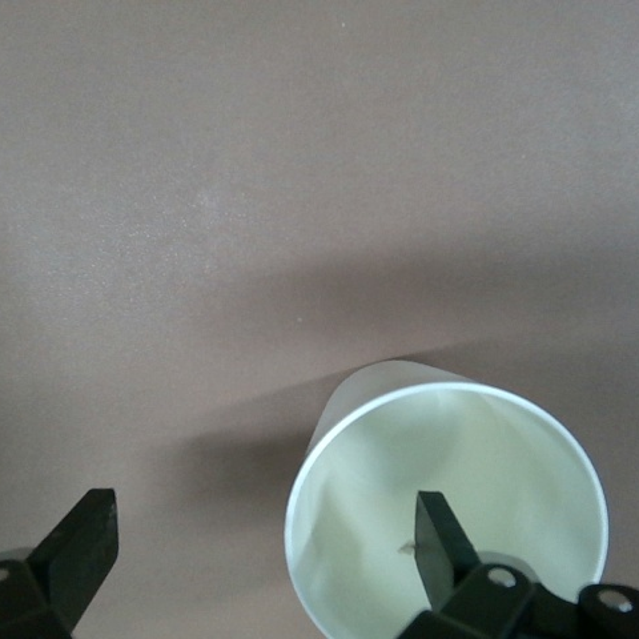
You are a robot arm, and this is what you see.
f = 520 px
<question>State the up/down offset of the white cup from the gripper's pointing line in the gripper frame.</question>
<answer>2 cm up</answer>
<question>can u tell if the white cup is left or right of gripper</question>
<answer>right</answer>
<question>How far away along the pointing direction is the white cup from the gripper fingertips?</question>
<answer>4 cm</answer>
